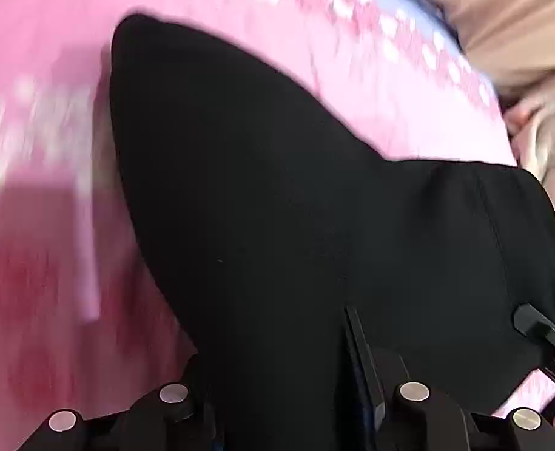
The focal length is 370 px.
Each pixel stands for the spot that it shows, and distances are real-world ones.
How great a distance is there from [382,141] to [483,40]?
0.421m

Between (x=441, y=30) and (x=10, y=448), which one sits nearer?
(x=10, y=448)

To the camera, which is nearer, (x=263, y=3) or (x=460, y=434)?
(x=460, y=434)

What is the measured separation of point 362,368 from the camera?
8.4 cm

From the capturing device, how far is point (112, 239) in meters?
0.154

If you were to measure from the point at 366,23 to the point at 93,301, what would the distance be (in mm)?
412

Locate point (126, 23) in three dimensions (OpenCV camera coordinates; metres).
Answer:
(-0.084, -0.109, 0.171)

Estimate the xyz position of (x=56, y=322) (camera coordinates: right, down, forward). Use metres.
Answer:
(-0.088, 0.038, 0.127)

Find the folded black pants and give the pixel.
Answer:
[295,209]

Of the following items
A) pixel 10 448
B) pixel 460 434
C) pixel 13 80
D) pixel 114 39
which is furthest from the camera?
pixel 114 39

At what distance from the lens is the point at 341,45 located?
337 mm

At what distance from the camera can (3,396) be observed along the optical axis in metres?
0.102

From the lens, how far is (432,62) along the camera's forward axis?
0.476 meters

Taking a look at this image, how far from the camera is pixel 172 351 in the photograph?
0.496ft

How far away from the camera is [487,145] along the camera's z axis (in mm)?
508

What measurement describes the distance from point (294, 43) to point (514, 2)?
43.2cm

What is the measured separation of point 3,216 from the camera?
5.00 inches

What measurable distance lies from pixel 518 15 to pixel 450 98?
0.221 m
